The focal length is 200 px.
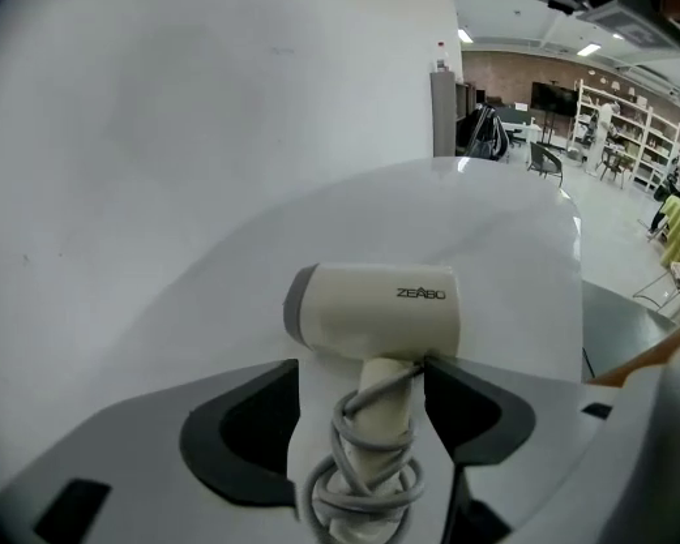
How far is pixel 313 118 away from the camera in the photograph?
384 millimetres

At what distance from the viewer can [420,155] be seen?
740 mm

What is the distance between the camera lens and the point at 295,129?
368 mm

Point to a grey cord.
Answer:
(366,484)

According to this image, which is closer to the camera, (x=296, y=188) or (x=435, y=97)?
(x=296, y=188)

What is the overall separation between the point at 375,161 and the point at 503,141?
0.86 m

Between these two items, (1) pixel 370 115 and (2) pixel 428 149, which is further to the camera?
(2) pixel 428 149

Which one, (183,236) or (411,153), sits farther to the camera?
(411,153)

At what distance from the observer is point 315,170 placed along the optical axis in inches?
17.53

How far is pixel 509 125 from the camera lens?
1487mm

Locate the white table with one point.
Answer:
(497, 230)

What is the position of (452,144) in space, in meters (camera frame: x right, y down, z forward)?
(0.524, -0.618, 0.741)

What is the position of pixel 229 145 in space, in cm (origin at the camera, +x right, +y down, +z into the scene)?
(-20.4, -22.1, 29.5)

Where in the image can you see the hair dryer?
(373,308)

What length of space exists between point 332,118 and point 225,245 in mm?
391

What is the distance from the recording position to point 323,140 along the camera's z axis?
0.43 m

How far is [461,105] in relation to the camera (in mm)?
725

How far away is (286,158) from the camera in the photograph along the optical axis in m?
0.38

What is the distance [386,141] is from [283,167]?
15.78 inches

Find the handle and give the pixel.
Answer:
(386, 399)

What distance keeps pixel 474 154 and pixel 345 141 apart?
0.83m
